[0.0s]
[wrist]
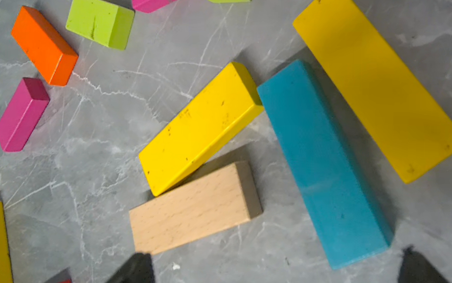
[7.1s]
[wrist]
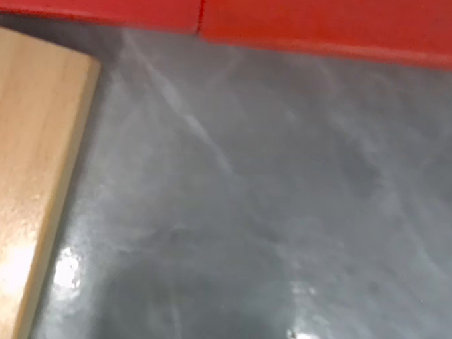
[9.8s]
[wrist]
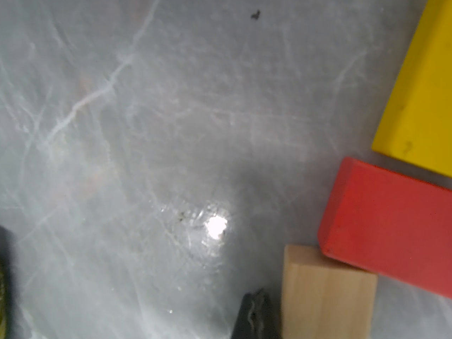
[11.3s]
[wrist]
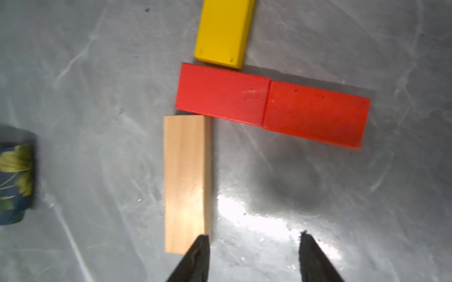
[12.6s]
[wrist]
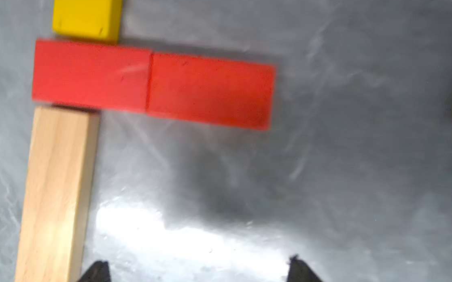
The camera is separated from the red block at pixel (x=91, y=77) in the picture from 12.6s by 4.9 in.
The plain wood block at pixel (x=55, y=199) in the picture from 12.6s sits 5.2 in from the camera.
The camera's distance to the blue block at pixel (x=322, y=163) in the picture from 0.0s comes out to 6.1 in.
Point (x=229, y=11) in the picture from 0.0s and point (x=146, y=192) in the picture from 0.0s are 5.1 in apart.
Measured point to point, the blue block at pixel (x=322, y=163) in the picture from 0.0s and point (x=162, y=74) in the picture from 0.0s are 5.2 in apart.
